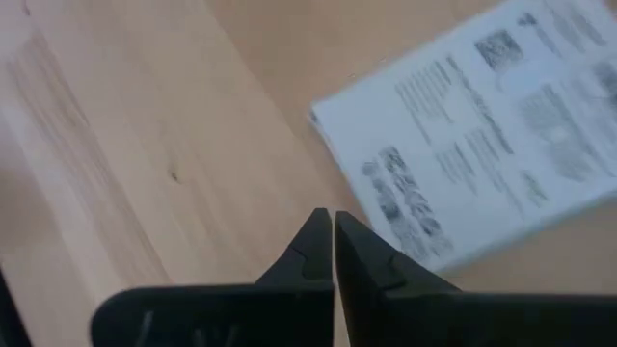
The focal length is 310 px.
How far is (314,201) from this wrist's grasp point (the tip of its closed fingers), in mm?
40

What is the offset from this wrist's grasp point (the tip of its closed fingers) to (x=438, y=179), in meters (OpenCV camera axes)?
(0.041, -0.016, 0.015)

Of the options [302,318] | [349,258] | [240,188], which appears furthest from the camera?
[240,188]

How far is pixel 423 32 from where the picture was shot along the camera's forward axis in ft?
0.474

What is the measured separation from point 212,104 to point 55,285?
0.133 m

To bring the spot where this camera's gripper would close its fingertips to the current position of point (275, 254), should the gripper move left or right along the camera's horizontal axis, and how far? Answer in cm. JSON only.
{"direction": "left", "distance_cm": 2.6}

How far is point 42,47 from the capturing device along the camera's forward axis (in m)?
0.187

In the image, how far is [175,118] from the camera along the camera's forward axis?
16.5cm

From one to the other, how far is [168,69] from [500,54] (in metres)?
0.159

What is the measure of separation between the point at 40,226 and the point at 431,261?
0.208m

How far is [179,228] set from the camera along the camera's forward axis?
6.29 inches

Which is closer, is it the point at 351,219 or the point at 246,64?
the point at 351,219

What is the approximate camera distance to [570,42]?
0.392ft

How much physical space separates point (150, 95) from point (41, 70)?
78mm

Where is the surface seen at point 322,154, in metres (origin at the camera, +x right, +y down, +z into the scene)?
(0.007, -0.009, 0.149)

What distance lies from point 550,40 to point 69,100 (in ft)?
0.789

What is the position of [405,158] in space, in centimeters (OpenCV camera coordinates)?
(4.0, -0.6, 12.7)

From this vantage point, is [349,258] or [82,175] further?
[82,175]

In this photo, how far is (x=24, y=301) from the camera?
0.174 metres

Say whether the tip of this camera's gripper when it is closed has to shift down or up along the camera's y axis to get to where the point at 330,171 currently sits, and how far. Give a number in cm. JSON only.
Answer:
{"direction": "up", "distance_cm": 1.9}

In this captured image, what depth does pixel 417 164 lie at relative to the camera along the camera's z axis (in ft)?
0.413

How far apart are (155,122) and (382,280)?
0.151m

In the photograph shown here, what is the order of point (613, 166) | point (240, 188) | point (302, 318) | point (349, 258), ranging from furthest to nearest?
point (240, 188) > point (613, 166) > point (349, 258) > point (302, 318)

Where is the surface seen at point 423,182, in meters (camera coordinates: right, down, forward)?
(0.046, 0.004, 0.125)

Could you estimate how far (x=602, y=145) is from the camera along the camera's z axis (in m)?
0.114

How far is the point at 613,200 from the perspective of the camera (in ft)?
0.411

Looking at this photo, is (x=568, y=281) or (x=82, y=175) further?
(x=82, y=175)
